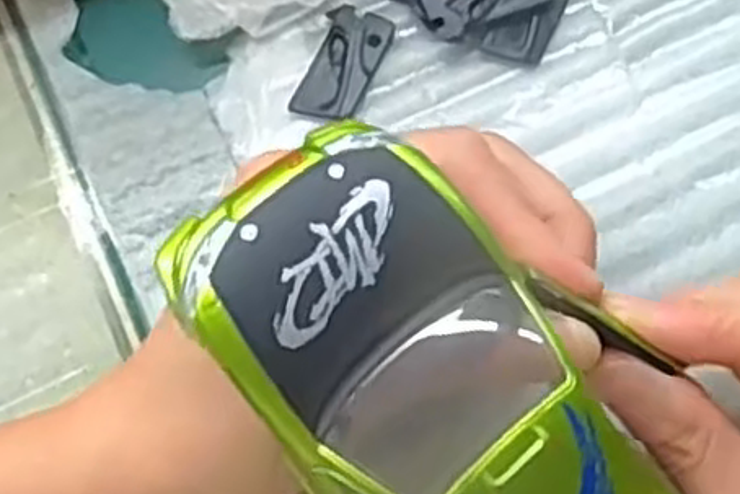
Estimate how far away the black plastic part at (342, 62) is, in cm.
28.2
